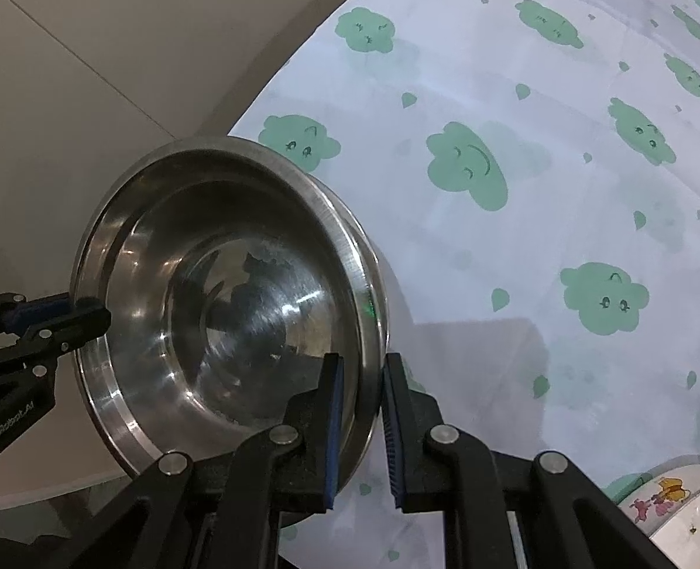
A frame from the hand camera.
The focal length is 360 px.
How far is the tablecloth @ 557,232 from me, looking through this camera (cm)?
19.7 cm
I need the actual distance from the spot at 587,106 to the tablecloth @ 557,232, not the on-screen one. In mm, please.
109 mm
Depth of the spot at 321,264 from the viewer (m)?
0.166 m
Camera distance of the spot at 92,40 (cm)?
26.7 cm
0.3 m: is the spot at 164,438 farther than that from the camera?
No
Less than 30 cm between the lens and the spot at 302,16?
No
